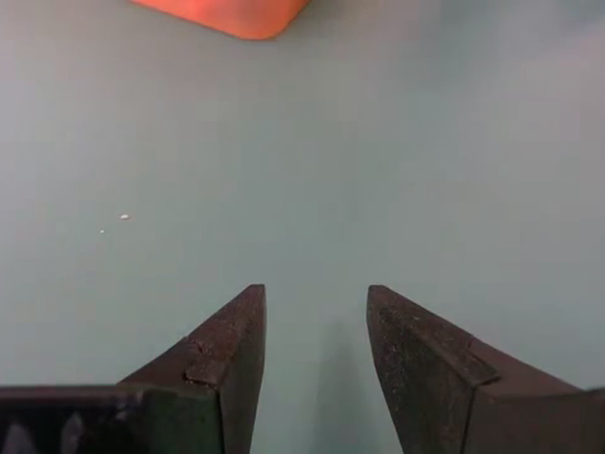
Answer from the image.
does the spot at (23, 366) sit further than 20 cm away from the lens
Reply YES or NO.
NO
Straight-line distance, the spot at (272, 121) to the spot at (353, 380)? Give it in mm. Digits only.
111
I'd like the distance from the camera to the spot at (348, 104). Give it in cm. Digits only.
19.0
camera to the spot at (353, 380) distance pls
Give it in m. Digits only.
0.119
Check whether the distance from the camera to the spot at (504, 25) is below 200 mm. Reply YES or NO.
NO
